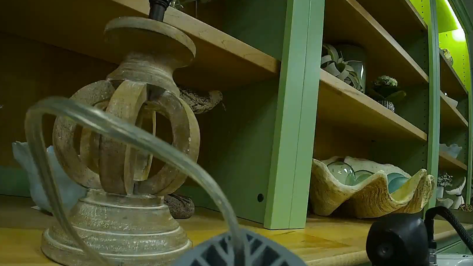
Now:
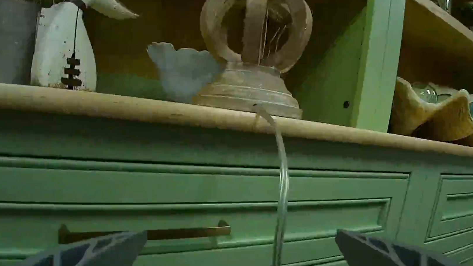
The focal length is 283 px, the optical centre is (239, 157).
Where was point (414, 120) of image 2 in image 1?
[333, 202]
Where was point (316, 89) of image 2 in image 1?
[229, 178]
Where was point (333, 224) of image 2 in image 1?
out of view
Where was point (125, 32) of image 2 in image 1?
[5, 114]
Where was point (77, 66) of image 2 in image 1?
out of view
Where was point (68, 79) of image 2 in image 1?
out of view
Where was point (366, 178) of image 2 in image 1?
out of view
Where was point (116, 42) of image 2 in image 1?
out of view
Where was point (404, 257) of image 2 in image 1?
on the gripper
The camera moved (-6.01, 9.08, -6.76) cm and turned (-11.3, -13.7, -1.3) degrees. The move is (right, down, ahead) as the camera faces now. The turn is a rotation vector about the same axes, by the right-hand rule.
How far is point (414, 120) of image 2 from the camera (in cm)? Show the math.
In image 1: (333, 202)
Lens distortion: too large to triangulate
Depth by eye ~ 76.7 cm
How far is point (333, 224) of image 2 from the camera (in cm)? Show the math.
In image 1: out of view, so can't triangulate
Depth by eye ~ 39.9 cm
